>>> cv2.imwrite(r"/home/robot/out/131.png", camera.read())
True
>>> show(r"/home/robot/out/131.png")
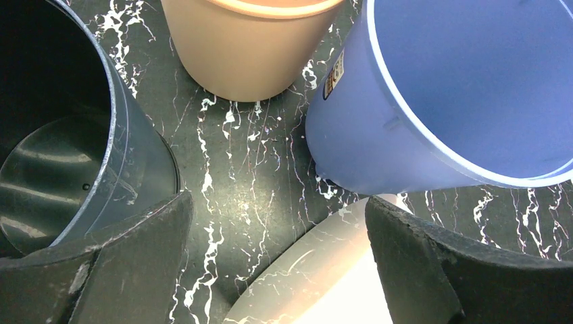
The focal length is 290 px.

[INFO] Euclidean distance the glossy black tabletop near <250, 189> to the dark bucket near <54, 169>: 27.1 cm
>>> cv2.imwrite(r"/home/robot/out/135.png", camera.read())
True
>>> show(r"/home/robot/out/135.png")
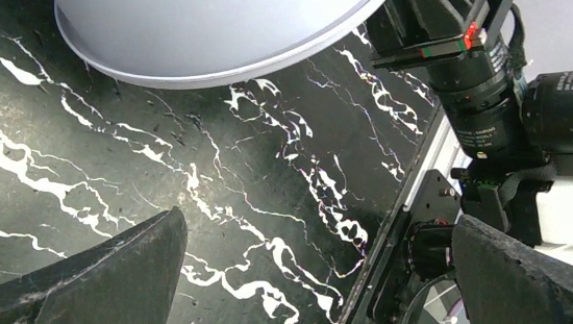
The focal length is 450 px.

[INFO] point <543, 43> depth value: 54.4 cm
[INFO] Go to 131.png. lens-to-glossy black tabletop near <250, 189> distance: 44.7 cm
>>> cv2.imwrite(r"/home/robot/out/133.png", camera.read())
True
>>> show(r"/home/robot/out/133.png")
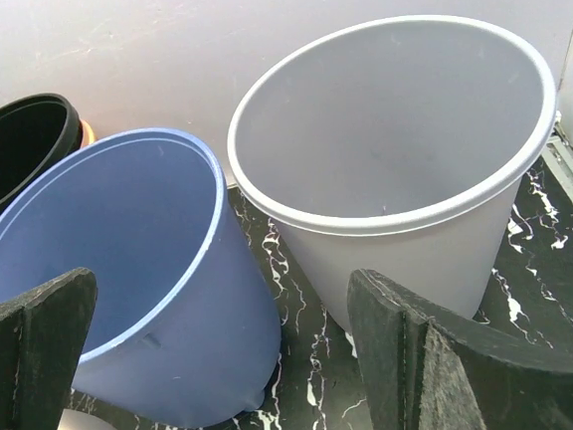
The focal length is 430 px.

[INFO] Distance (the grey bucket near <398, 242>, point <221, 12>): 41.6 cm
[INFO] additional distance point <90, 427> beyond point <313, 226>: 6.0 cm
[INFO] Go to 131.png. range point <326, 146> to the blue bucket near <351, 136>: 7.3 cm
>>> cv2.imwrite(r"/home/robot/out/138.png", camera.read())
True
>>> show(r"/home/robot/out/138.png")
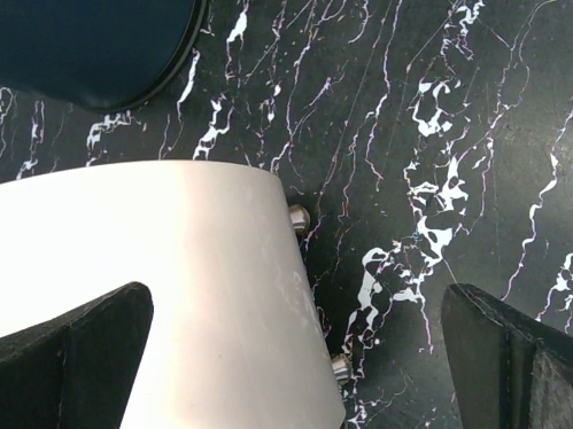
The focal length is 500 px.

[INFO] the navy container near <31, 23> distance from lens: 35.9 cm
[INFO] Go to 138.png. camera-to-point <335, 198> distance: 40.3 cm
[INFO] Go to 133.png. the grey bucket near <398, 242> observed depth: 29.5 cm
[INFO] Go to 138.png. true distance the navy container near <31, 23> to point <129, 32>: 7.8 cm
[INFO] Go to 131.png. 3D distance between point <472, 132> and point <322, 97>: 20.9 cm
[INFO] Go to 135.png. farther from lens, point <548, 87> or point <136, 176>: Point <136, 176>
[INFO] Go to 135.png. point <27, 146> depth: 31.4 cm
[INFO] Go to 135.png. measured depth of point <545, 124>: 28.3 cm
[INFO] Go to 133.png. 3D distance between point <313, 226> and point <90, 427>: 26.7 cm
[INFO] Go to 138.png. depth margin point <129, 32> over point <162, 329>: 19.5 cm
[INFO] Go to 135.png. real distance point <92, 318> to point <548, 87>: 29.7 cm
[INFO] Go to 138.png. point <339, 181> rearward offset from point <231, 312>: 15.6 cm
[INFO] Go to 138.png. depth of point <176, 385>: 21.8 cm
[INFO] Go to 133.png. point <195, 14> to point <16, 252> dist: 36.8 cm
